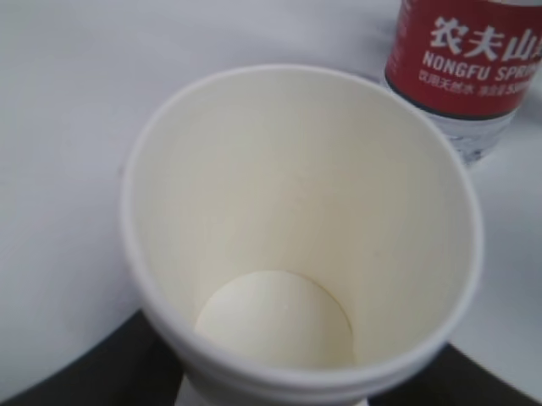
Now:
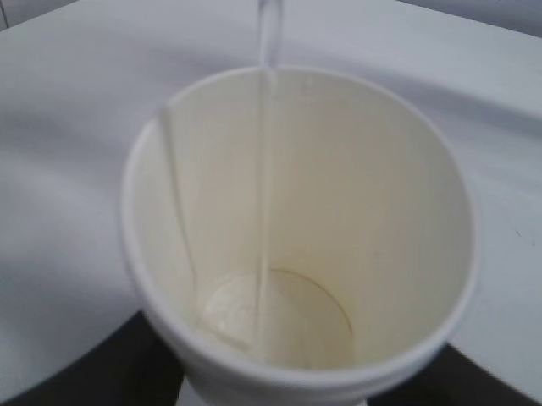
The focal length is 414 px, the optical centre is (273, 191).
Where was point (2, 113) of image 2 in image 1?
out of view
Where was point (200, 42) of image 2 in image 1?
out of view
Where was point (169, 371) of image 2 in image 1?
on the gripper
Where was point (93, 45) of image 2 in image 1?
out of view
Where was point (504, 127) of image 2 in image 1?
out of view
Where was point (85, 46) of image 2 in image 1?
out of view
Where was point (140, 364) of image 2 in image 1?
on the gripper
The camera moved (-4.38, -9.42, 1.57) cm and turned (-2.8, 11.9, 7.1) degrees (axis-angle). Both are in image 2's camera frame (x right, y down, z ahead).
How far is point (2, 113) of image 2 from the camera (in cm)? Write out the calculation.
In image 1: out of view, so can't triangulate
Depth ≈ 26.1 cm
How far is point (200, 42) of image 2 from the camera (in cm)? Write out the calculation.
In image 1: out of view, so can't triangulate
Depth ≈ 38.4 cm
